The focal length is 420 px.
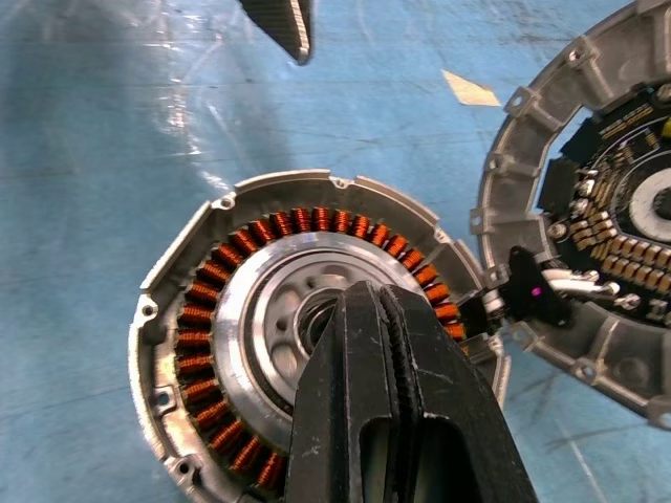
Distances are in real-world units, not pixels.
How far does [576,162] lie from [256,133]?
0.116 m

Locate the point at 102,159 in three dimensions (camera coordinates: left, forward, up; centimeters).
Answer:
(8.2, 14.9, 3.4)

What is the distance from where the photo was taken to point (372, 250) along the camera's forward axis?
0.112 m

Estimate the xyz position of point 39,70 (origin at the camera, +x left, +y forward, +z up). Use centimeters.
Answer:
(11.6, 16.4, 7.3)

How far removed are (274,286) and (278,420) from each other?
0.031 m

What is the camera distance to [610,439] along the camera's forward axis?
0.441ft

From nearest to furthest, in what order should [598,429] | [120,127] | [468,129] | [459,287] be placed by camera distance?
[459,287], [598,429], [120,127], [468,129]

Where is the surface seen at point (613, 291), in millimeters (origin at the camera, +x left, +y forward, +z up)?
(-61, 87, -8)

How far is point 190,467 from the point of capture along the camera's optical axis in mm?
81

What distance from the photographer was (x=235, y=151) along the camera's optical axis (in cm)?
16.1

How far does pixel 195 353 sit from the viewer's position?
94 millimetres

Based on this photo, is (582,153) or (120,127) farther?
(120,127)

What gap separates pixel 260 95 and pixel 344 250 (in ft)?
0.334

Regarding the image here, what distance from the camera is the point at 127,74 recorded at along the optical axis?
6.73 inches

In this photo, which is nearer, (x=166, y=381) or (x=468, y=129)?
(x=166, y=381)

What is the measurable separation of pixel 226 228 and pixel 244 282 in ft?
0.053

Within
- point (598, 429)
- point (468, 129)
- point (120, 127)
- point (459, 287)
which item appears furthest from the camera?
point (468, 129)

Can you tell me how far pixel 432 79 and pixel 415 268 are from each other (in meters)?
0.129

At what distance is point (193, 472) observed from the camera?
81 millimetres

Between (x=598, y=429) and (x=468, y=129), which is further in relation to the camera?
(x=468, y=129)

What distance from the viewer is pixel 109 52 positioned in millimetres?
176

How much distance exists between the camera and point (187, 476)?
8.0 centimetres

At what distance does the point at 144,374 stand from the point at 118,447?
3.6 cm
